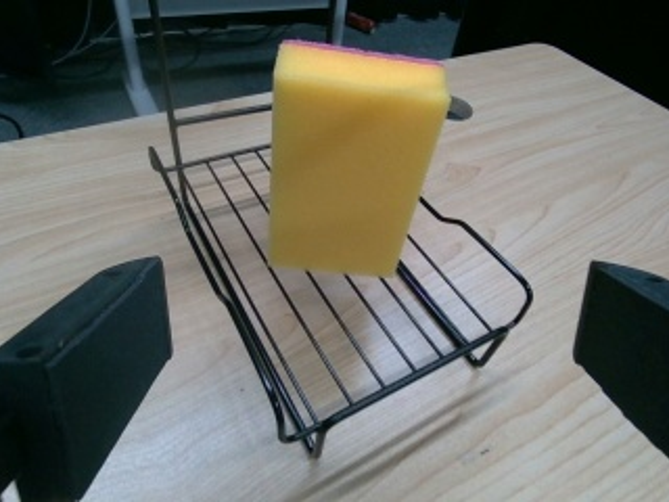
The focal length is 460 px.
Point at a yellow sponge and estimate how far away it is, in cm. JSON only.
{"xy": [360, 101], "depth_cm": 17.6}
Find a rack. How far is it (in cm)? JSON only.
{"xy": [345, 335], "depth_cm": 26.5}
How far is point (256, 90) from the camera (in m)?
1.65
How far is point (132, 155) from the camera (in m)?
0.35
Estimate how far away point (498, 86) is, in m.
0.50
